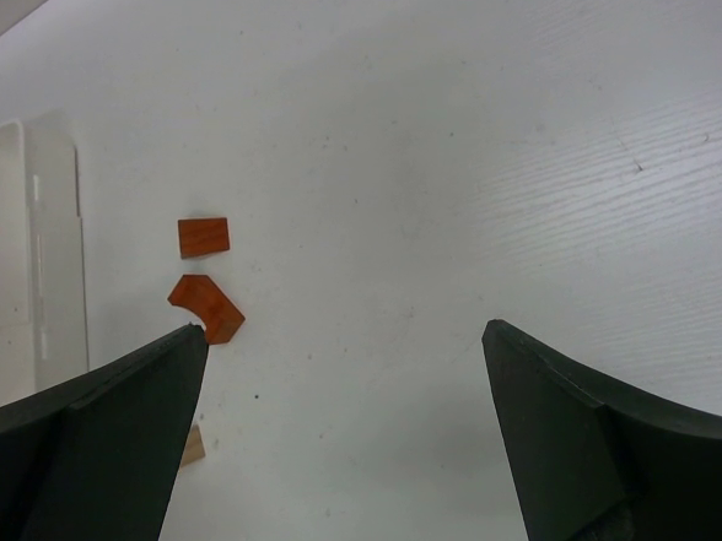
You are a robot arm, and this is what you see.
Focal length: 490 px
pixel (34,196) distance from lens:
46.8cm
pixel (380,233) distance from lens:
37.1cm
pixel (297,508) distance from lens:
39.7cm
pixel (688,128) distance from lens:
29.0cm
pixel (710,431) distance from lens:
6.4cm
